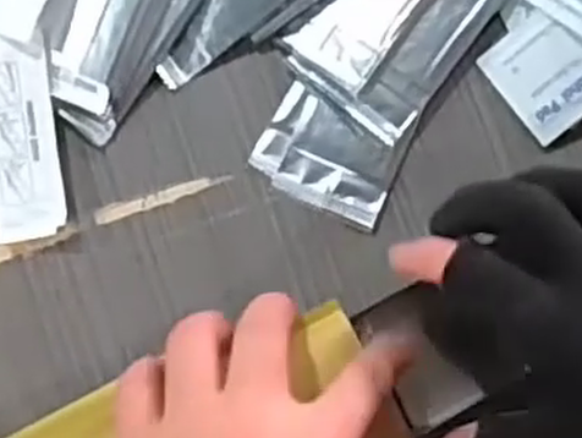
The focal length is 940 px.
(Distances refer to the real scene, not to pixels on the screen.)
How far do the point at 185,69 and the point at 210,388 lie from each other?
157mm

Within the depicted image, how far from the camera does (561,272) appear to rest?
32.0cm

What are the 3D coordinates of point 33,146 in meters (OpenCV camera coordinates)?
(-0.110, -0.032, 0.419)

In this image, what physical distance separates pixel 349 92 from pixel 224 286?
0.331 feet

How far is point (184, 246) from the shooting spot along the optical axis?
41.8 cm

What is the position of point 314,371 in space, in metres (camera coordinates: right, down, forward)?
(0.010, 0.059, 0.364)

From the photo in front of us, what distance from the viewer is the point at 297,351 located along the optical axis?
0.370 meters

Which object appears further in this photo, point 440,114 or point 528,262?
point 440,114

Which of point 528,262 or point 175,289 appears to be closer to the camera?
point 528,262

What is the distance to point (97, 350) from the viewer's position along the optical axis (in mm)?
418

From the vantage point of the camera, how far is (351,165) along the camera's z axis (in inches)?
16.14

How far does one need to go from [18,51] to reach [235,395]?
193mm

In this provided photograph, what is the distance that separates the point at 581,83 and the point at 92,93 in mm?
213

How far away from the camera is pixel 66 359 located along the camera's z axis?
0.418m

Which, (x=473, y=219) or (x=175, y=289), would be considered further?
(x=175, y=289)

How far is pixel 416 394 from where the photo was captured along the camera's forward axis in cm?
37.7

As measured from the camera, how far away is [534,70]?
0.405m

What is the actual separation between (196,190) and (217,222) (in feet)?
0.056

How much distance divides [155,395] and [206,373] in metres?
0.020

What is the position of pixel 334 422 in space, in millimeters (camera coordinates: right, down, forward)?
(15, 69, 320)

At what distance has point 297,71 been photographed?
0.418 meters
